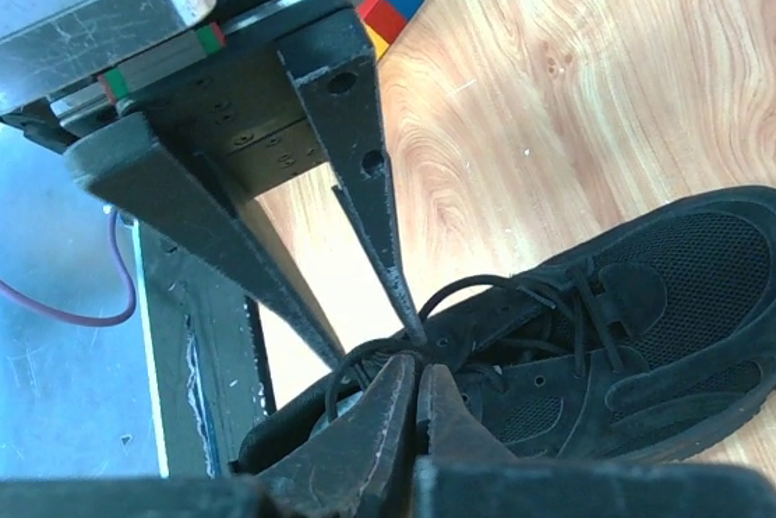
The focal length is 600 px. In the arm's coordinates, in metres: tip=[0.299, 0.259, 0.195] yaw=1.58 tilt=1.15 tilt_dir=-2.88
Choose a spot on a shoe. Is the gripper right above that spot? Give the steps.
Shoe: pixel (620, 352)
Spot straight below the gripper: (563, 392)
Error right in the image ≈ 0.023 m
Error up in the image ≈ 0.015 m
Image right, in the arm's axes = (cos(yaw), sin(yaw)) = (cos(1.58), sin(1.58)) = (-0.009, 1.000)
Image up, in the arm's axes = (-sin(yaw), cos(yaw)) = (-1.000, -0.009)
Move = error right × image right + error up × image up = 0.023 × (-0.009, 1.000) + 0.015 × (-1.000, -0.009) = (-0.015, 0.023) m
Goal = tip + move = (0.299, 0.259) + (-0.015, 0.023) = (0.284, 0.282) m
Distance to move = √((-0.015)² + 0.023²) = 0.027 m
Lined up (within 0.02 m)? 0.027 ≥ 0.02, so no
